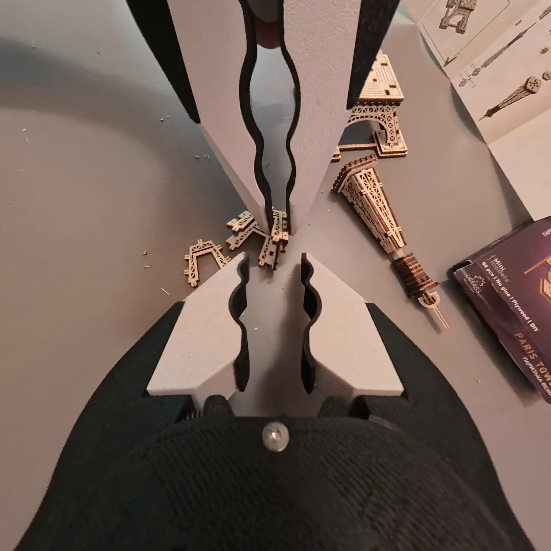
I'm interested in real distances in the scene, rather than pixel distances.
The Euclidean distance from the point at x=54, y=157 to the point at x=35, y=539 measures 8.9 in.
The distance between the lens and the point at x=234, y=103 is 3.6 in.
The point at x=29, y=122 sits 7.1 in from the camera.
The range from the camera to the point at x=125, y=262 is 6.0 in.
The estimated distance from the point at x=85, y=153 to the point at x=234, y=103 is 6.1 in.
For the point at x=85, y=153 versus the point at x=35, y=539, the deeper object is the point at x=85, y=153.
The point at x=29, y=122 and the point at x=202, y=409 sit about 10.2 in from each other.
